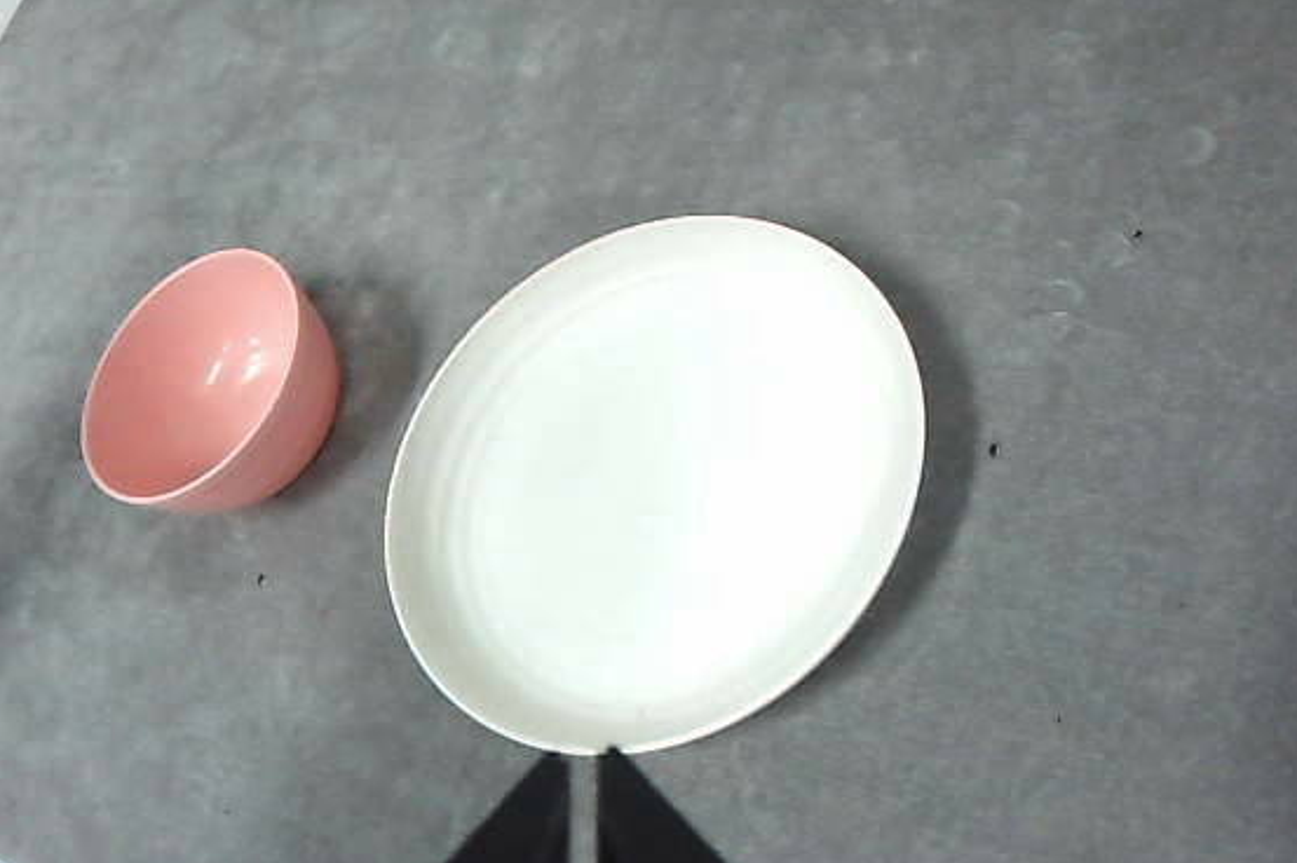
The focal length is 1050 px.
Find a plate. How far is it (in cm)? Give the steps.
Pixel: (657, 481)
Endpoints: (445, 694), (865, 274)
Apparent size = √((865 − 445)² + (694 − 274)²) = 594 px
Actual size ≈ 19.9 cm
Distance from the camera = focal length × actual size ÷ apparent size = 1050 × 19.9 ÷ 594 = 35.2 cm
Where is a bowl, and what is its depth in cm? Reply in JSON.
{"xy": [214, 388], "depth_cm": 50.1}
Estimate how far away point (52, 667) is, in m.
0.501
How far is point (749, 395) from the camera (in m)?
0.373
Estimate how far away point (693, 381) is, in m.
0.386
